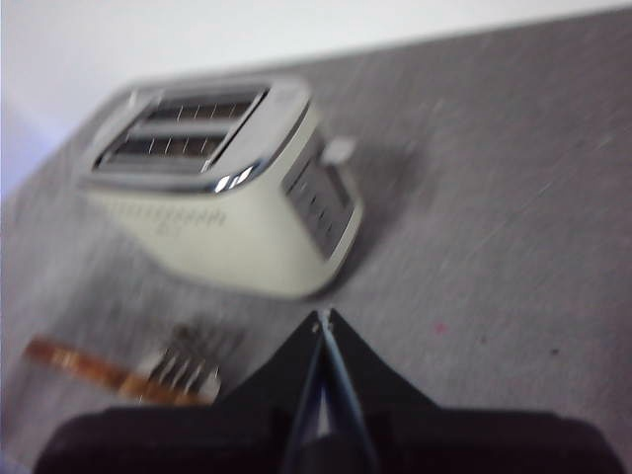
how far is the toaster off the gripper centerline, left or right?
8 cm to the left
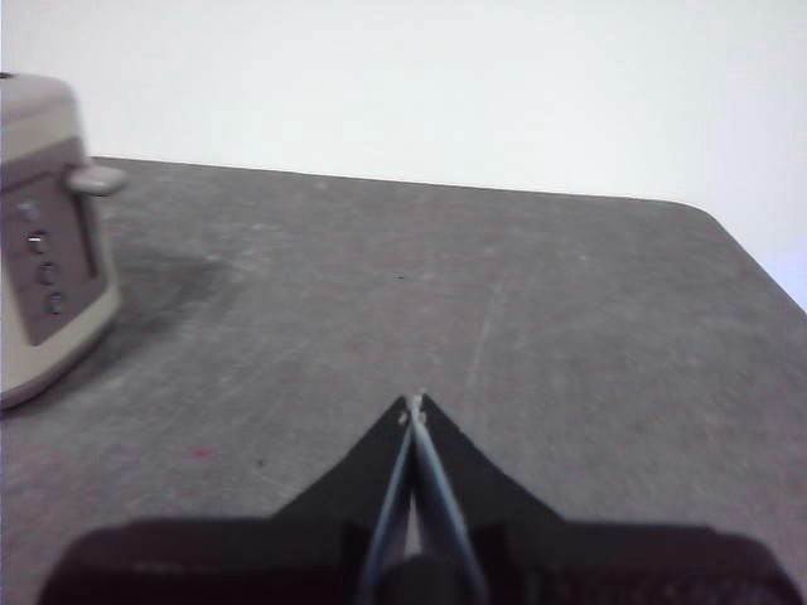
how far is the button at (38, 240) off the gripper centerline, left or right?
22 cm to the left
